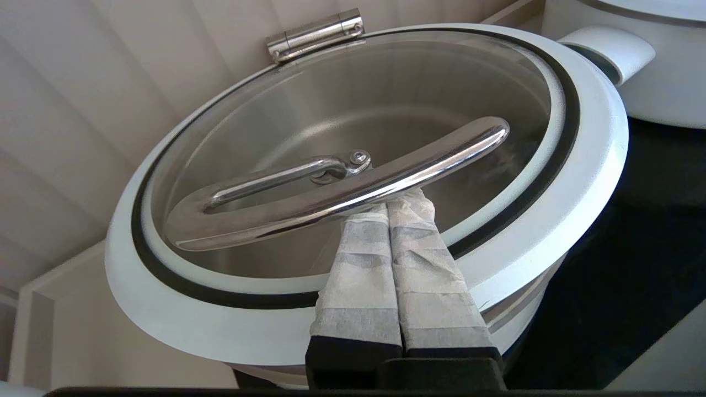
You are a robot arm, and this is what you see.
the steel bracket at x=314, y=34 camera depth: 15.9 inches
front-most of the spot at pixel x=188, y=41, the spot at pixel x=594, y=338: the spot at pixel x=594, y=338
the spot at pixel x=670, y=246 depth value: 12.4 inches
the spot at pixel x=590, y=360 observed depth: 10.8 inches
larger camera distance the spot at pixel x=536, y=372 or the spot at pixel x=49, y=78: the spot at pixel x=49, y=78
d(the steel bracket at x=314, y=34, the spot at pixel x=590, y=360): 16.0 inches
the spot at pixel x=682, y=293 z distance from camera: 11.5 inches
